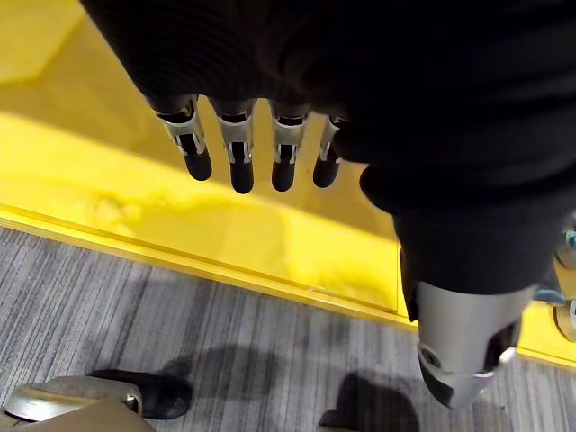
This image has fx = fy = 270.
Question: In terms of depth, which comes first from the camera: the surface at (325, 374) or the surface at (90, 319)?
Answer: surface at (90, 319)

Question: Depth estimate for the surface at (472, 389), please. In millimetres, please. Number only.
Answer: 87

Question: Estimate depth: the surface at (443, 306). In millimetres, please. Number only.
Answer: 75

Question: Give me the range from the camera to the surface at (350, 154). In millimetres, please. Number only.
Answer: 70

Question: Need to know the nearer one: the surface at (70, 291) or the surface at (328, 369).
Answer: surface at (70, 291)

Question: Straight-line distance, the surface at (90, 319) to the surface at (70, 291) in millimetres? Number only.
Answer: 63

